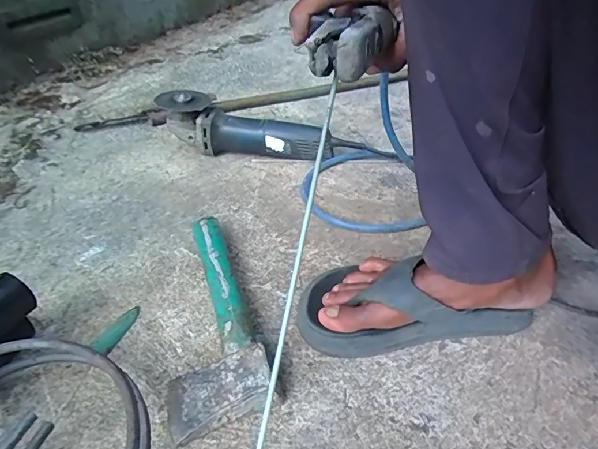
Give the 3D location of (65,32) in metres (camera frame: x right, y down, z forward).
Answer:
(-0.530, -0.438, 1.034)

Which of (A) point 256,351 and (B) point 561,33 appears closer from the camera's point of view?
(B) point 561,33

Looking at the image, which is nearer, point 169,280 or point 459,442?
point 459,442

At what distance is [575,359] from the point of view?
0.418m

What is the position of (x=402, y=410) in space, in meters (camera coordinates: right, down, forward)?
(0.092, 0.164, 0.381)

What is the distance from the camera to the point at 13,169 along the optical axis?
2.329 ft

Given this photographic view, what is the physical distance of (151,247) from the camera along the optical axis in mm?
559

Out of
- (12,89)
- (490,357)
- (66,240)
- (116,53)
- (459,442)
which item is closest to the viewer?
(459,442)

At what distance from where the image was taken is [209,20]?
1.538 m

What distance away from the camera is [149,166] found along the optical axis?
0.728m

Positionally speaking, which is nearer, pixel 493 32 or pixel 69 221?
pixel 493 32

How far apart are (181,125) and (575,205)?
1.866 ft

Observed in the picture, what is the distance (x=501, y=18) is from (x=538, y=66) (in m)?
0.046

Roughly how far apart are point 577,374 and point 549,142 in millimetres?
232

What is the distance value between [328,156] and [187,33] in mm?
919

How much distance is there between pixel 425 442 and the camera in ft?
1.174

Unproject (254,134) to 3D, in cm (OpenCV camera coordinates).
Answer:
(-7.1, -14.6, 72.0)

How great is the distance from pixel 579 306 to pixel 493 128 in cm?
28.9

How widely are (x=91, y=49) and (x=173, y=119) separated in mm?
562

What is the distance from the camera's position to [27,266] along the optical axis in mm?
532

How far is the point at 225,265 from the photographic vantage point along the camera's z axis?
0.486m

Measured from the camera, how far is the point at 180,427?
1.193 ft

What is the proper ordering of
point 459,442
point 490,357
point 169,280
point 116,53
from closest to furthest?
point 459,442
point 490,357
point 169,280
point 116,53
